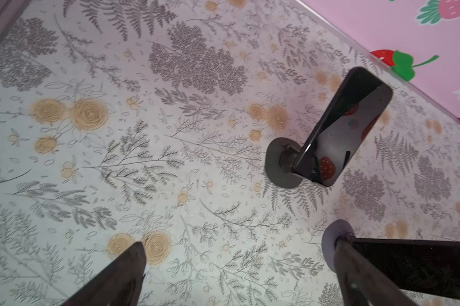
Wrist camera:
**The gripper should point straight at the dark phone at (450, 269). How far must it move in each in-plane direction? In m, please. Answer in JSON. Positive means right and down.**
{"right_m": 0.238, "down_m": 0.133}

**How much does the wrist need to advance for the fingertips to be even with the dark phone at (450, 269)? In m, please. Answer in JSON.**
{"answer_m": 0.070}

**sideways move needed to align with the round-based stand at (282, 151)? In m, please. Answer in JSON. Positive means right.**
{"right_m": 0.069}

**In the approach direction, what's the distance between the fingertips and the round-based stand at (282, 151)? In m, please. Answer in JSON.**
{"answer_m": 0.224}

